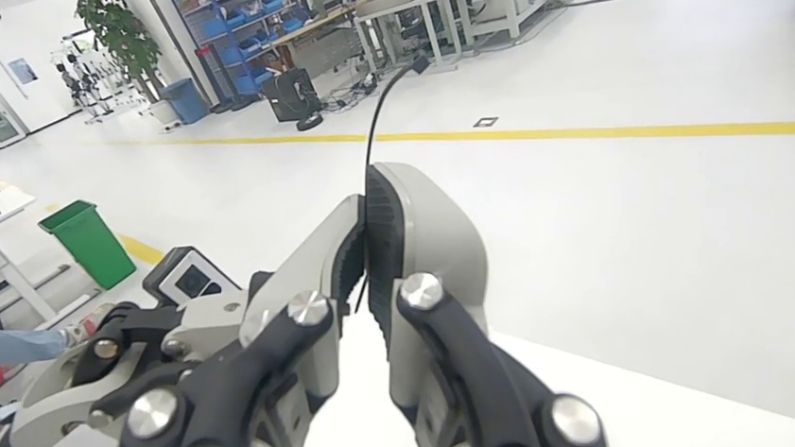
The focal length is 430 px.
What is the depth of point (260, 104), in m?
4.68
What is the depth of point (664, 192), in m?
1.50
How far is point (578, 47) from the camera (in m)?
2.90
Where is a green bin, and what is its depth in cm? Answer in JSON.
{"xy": [77, 224], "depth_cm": 236.4}
